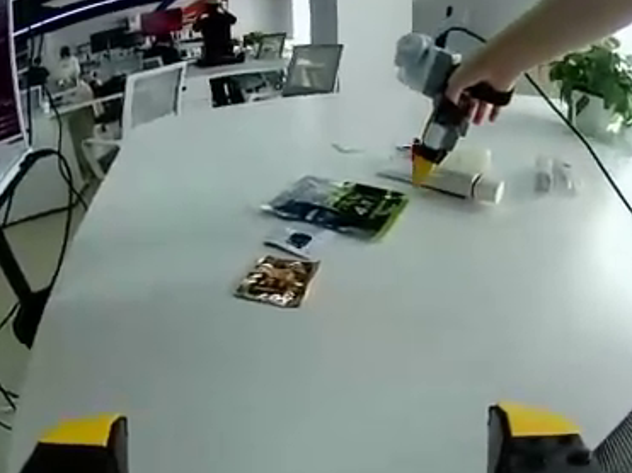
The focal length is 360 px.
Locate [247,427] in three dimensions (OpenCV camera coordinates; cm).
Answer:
(-4.4, 12.3, 20.5)

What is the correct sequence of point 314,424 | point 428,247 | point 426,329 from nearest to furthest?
1. point 314,424
2. point 426,329
3. point 428,247

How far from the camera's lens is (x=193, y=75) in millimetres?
2251

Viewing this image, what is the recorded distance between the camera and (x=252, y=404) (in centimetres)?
22.1

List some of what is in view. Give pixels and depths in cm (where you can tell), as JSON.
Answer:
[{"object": "tube", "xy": [453, 179], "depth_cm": 46.3}, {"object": "plant", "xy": [603, 80]}]

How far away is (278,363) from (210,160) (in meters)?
0.474

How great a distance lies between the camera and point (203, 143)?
0.724 metres

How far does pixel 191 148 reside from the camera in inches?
27.68

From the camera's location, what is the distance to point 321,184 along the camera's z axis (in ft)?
1.642

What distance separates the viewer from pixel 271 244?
0.384 m

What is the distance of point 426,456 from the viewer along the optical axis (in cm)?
18.1

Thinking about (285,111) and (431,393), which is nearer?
(431,393)

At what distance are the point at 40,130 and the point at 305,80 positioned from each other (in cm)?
186.7

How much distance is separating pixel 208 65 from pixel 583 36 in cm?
328.6

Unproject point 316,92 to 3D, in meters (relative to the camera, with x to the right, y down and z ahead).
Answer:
(0.002, -0.901, 2.127)

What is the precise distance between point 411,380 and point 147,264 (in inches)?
11.46

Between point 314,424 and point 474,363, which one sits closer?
point 314,424

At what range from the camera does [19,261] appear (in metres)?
1.662
